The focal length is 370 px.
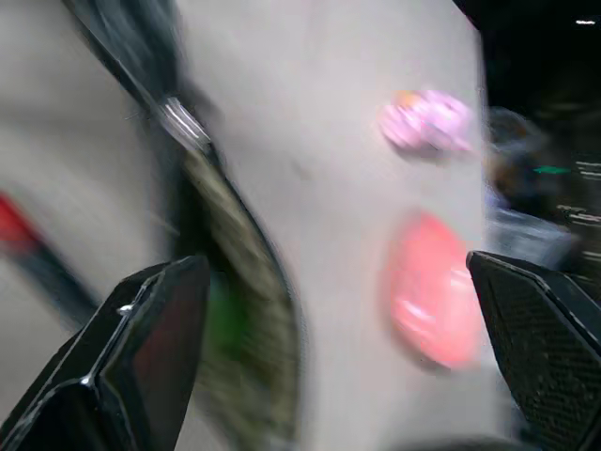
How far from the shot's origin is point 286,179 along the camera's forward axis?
0.32 meters

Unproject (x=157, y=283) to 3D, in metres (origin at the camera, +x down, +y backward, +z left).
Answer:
(0.012, -0.073, 0.028)

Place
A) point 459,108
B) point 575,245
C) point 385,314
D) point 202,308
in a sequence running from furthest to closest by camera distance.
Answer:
point 575,245, point 459,108, point 385,314, point 202,308

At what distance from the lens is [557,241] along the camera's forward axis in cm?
87.2

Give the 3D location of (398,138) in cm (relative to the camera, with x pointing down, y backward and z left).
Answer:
(-9.6, -41.2, -11.5)

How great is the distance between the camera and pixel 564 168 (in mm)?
922

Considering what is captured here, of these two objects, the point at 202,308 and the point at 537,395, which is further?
the point at 202,308

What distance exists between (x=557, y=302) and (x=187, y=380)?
0.249 ft

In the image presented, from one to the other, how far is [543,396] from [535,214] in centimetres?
103.6

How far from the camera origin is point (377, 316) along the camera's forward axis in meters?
0.36

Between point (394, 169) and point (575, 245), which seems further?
point (575, 245)

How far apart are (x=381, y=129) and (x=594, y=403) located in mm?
408

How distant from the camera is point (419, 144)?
0.41 meters

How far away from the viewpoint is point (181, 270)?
0.267 feet

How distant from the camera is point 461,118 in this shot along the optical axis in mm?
461

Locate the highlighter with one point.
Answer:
(223, 324)

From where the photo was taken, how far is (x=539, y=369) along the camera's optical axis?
2.80 inches

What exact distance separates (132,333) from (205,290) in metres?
0.04
